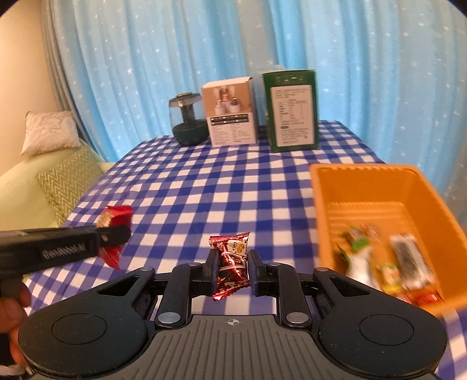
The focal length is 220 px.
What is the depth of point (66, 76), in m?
0.959
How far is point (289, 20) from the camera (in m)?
0.570
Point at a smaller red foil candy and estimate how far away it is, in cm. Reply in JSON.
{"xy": [232, 260], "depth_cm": 13.4}
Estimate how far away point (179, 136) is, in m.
0.657
